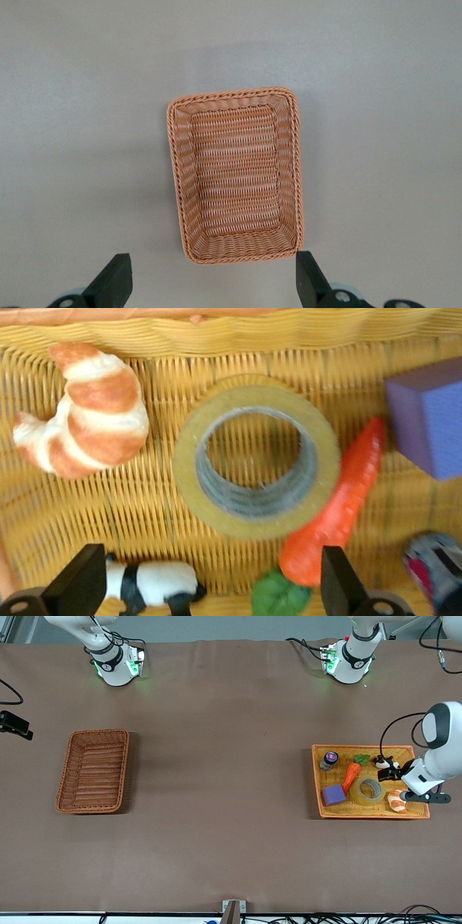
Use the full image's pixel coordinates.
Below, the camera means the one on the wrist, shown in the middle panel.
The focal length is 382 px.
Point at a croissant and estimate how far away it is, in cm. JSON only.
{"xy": [89, 424], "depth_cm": 24.8}
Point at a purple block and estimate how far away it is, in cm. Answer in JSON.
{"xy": [457, 415], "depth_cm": 23.2}
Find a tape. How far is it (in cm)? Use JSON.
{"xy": [257, 457], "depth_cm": 30.9}
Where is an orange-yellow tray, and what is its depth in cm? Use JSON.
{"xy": [214, 308], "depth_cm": 22.1}
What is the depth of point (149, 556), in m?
0.331
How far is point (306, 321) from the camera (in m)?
0.237
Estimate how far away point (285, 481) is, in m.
0.300
